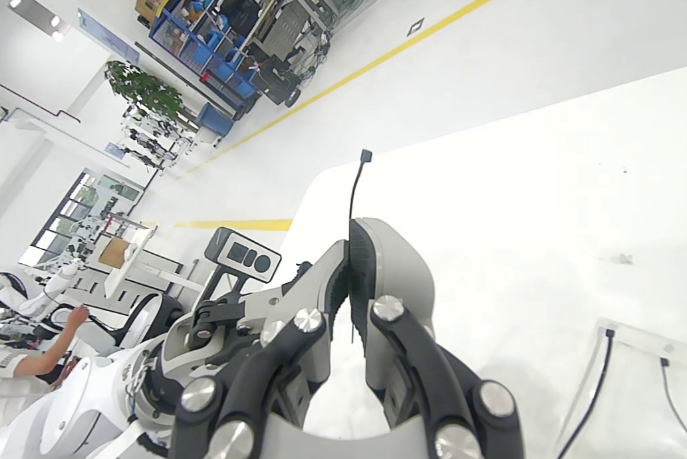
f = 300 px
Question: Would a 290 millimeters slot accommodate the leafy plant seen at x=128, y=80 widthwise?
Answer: No

